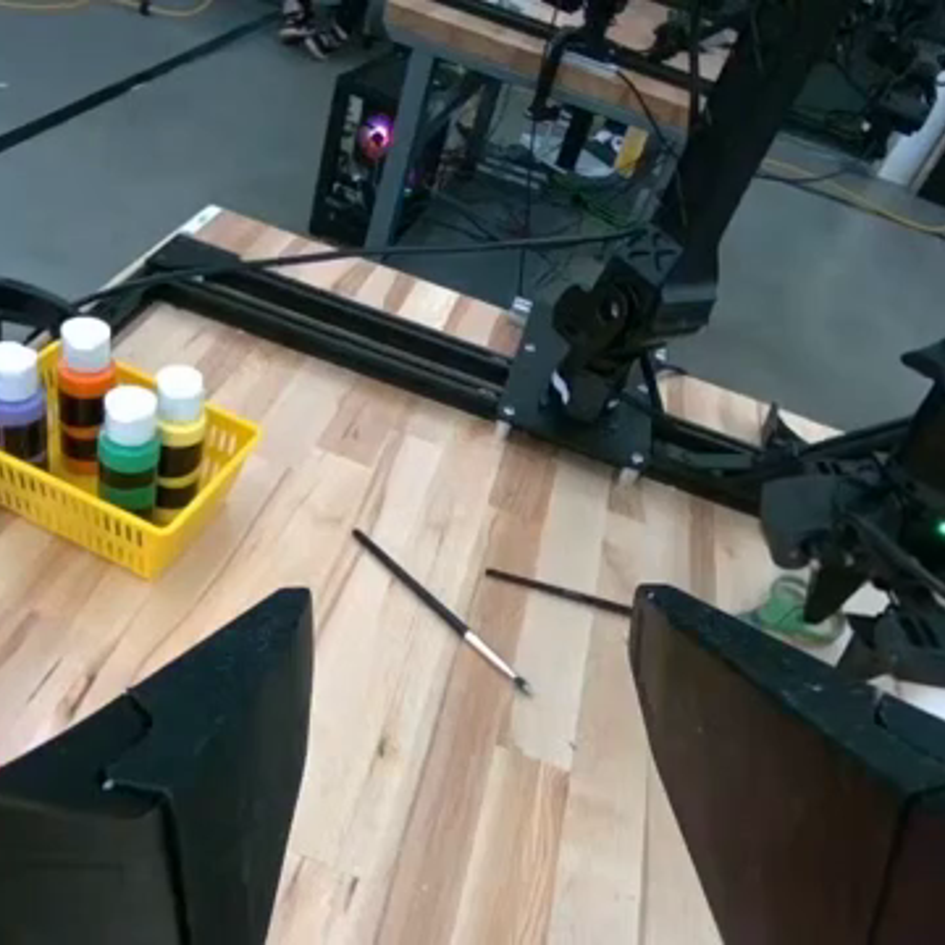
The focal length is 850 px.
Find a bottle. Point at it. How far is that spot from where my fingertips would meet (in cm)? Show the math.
Where the fingertips would meet: at (488, 629), depth ≈ 11.0 cm
Bottle: at (11, 402), depth ≈ 46.4 cm
Ahead = object depth - fingertip depth = 46.4 - 11.0 = 35.4 cm
Right of the fingertips ≈ -22.8 cm
Down from the fingertips ≈ -6.2 cm
Total distance = √(ahead² + right² + down²) = √(35.4² + (-22.8)² + (-6.2)²) = 42.6 cm
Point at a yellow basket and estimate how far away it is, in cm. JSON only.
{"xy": [56, 500], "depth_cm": 47.5}
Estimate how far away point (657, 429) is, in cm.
71.3
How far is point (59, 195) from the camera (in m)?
2.54
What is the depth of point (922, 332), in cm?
327.6
